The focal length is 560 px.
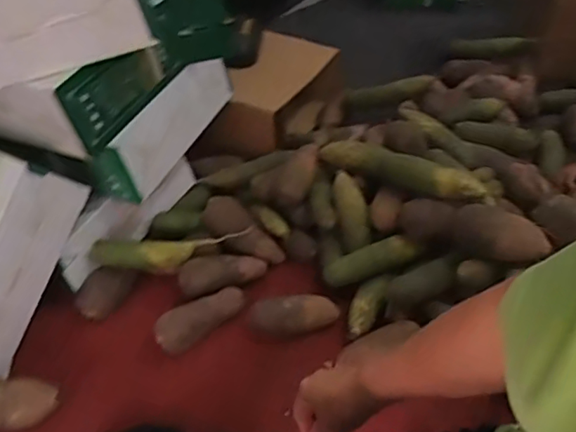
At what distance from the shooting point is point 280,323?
0.949 meters

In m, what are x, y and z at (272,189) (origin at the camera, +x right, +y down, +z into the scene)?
(-0.031, -0.053, 1.092)

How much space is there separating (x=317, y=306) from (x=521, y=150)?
68.5 centimetres

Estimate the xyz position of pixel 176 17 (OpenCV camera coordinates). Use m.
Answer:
(-0.193, -0.343, 0.965)

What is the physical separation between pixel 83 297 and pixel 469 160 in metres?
0.811

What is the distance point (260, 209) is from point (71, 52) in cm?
50.0

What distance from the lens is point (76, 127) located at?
85.3 centimetres

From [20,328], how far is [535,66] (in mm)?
1444

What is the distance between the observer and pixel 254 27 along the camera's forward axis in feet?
4.694

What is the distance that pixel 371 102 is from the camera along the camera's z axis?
142.4 centimetres

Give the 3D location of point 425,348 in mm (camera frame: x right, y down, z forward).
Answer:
(114, 110, 462)

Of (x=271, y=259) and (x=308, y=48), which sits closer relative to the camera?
(x=271, y=259)

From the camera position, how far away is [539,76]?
63.06 inches

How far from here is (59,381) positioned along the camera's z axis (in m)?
1.015

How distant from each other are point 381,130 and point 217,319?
53.7 centimetres

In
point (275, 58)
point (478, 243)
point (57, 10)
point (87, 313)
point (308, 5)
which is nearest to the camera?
point (57, 10)

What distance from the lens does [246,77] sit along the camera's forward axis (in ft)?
4.664

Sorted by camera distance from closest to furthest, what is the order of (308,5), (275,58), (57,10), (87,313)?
(57,10) → (87,313) → (275,58) → (308,5)

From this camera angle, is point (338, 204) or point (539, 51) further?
point (539, 51)

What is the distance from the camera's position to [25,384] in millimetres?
875

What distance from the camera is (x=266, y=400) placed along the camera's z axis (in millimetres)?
1131

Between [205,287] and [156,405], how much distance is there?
0.255 m

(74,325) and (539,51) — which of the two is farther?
(539,51)
